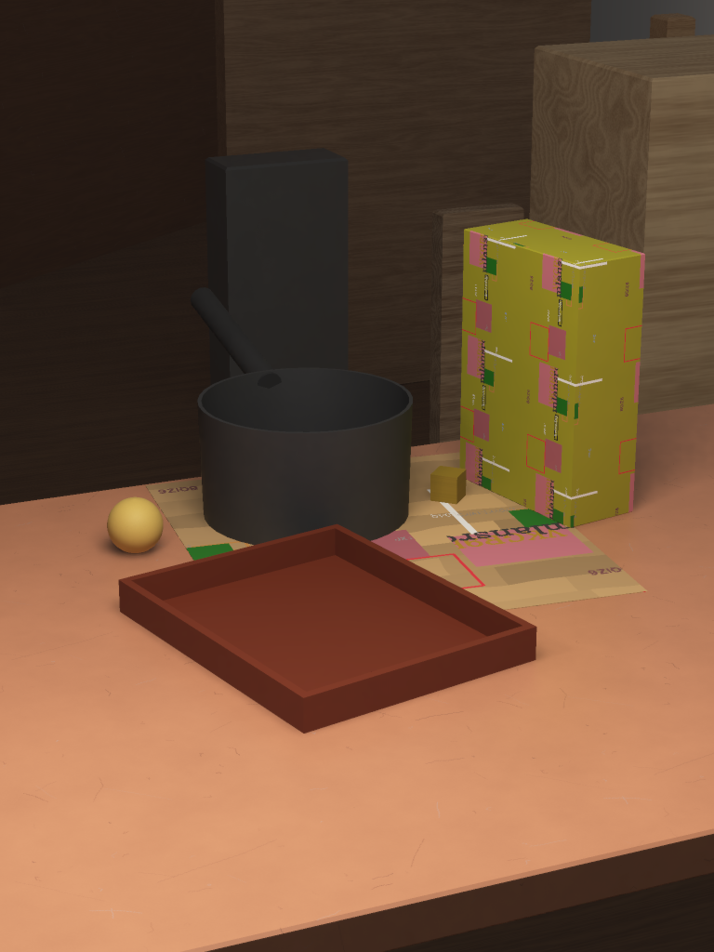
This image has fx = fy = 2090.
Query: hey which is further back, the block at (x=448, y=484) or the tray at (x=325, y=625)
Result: the block
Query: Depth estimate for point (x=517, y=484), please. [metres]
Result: roughly 1.69 meters
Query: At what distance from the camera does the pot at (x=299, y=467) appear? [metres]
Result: roughly 1.58 meters
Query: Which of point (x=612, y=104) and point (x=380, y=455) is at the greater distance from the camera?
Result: point (x=612, y=104)
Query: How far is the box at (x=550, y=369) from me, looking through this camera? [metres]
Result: roughly 1.63 meters
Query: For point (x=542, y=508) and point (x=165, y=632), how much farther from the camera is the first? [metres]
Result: roughly 0.23 meters
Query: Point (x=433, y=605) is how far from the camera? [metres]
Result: roughly 1.49 meters
